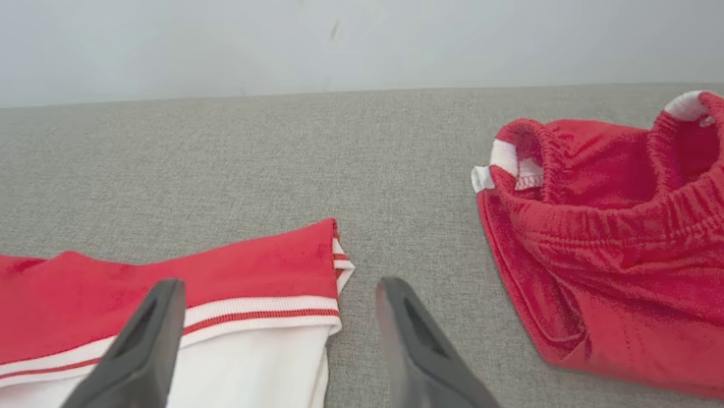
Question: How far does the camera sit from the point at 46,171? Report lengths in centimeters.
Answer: roughly 31.2 cm

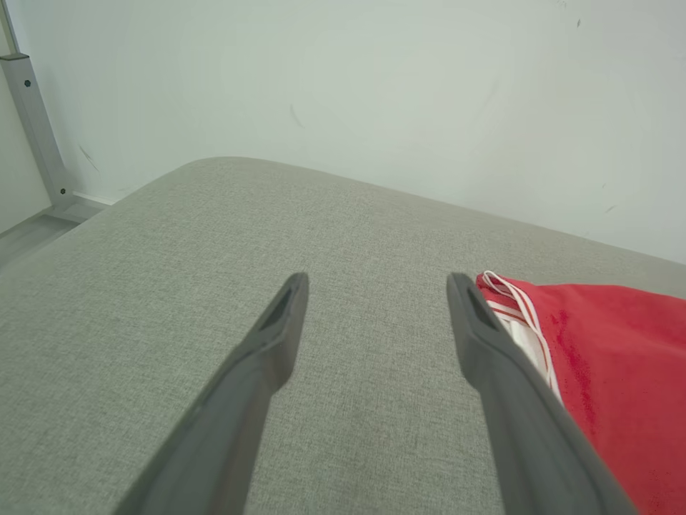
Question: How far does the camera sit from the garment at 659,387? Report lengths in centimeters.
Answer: roughly 19.5 cm

